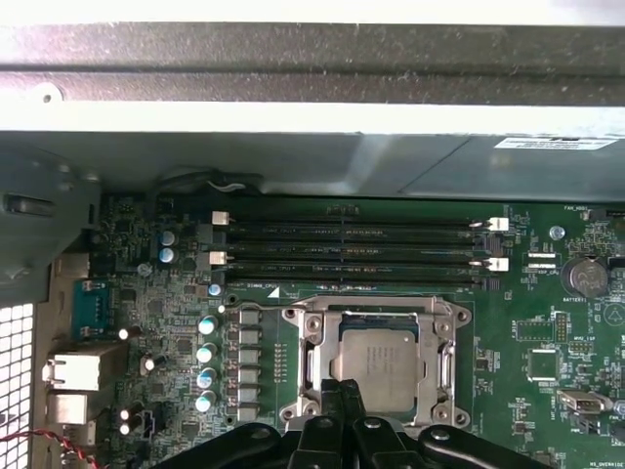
### Any idea how far the cpu cover at (314, 362) is from the coin battery at (584, 278)?
15.1 cm.

### Any idea how far the point at (527, 438) is from the point at (354, 256)?
13.7 cm.

### Any idea how far the point at (283, 299) is from the point at (225, 330)?
3.7 cm.

### Any idea how far the point at (127, 178) is from the point at (359, 38)?
15.3 cm.

### Quick one: depth of the cpu cover at (314, 362)?
20.4 cm.

### Which is closer to the camera if you compare the point at (359, 38) and the point at (225, 330)?
The point at (359, 38).

### How far into the scene is the point at (527, 438), counting from the camera?
20.9 cm.

